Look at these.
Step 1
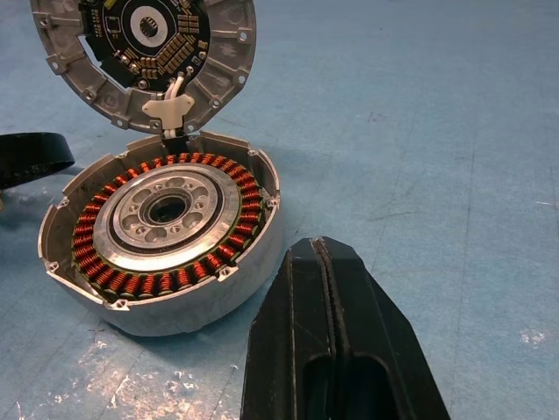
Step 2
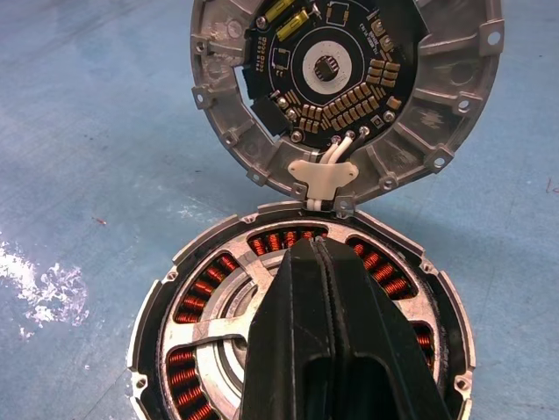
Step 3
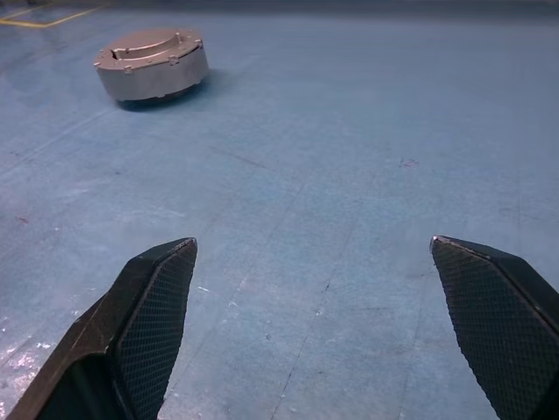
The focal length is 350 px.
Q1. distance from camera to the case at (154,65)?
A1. roughly 10.7 in

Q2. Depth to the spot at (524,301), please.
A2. roughly 2.6 in

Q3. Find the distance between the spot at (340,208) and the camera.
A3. roughly 7.4 in

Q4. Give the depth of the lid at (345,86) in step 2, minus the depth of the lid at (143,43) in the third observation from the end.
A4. -1.6 in

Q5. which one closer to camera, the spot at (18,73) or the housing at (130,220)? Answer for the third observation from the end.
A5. the housing at (130,220)

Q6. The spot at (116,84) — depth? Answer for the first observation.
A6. roughly 6.4 in

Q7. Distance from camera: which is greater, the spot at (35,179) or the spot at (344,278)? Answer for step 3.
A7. the spot at (35,179)

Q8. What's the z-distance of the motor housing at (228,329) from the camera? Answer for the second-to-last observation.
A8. roughly 4.2 in

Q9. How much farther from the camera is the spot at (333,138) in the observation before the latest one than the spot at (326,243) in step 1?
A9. 1.1 in

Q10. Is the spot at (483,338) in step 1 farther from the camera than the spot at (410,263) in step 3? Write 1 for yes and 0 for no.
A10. 0

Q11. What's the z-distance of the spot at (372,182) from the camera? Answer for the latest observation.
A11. roughly 7.9 in

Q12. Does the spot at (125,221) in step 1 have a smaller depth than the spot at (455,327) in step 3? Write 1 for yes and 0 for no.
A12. 0

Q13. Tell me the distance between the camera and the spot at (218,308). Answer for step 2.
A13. roughly 4.5 in

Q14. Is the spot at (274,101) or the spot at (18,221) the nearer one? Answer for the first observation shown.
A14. the spot at (18,221)

